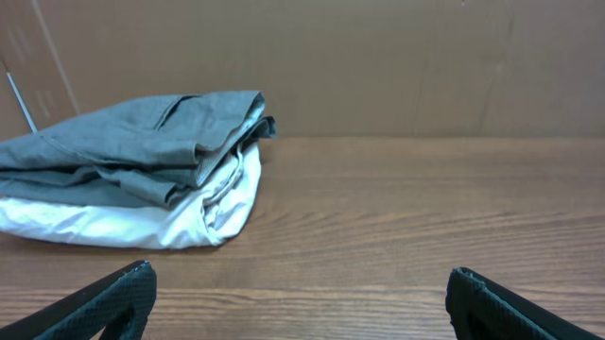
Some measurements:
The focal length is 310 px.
additional distance the spot at (288,266) beyond the spot at (515,318) (cm) ... 25.8
the spot at (550,41) distance from the spot at (288,266) (cm) ... 62.1
closer to camera (the spot at (521,257) vs the spot at (330,105)) ... spot at (521,257)
distance between the spot at (146,82) and the spot at (330,105) (cm) ... 34.8
measured depth of the spot at (146,82) (cm) ... 56.7
distance camera to the spot at (550,41) (cm) ... 55.5
distance from camera to the spot at (463,91) (cm) ... 59.4
spatial distance the spot at (521,257) to the spot at (515,318) (cm) ... 34.1
